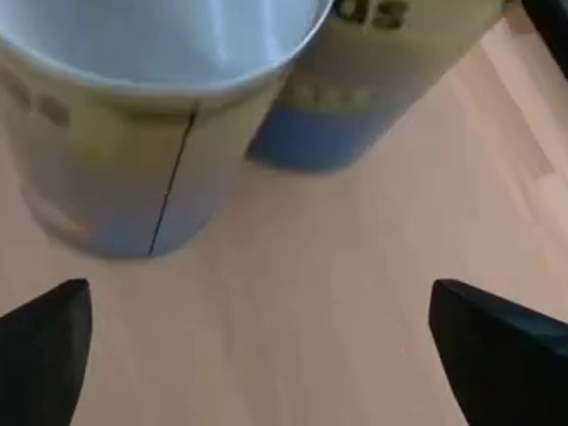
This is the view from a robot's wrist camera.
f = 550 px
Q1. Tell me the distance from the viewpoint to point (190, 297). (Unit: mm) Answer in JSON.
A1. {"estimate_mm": 203}

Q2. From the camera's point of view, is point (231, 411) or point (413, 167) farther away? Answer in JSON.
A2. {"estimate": "point (413, 167)"}

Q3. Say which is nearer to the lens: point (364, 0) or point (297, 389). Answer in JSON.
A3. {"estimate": "point (364, 0)"}

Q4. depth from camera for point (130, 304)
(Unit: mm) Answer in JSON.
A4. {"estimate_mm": 196}

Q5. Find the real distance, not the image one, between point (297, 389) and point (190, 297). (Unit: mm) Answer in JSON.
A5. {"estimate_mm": 52}

